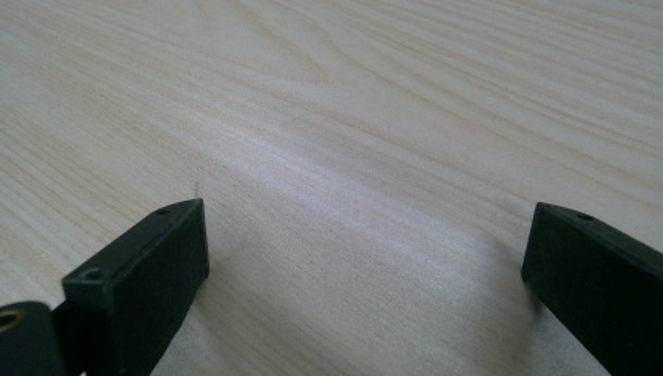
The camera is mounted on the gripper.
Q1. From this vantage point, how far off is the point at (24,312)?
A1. Around 4.8cm.

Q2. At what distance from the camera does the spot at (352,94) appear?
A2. Around 13.0cm.

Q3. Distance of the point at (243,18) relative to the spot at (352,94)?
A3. Around 6.5cm.

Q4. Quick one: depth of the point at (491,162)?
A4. Around 11.7cm.

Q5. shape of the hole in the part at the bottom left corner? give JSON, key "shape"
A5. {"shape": "round"}

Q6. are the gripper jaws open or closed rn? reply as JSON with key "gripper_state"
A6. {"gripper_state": "open"}

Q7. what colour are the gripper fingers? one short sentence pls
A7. The gripper fingers are black.

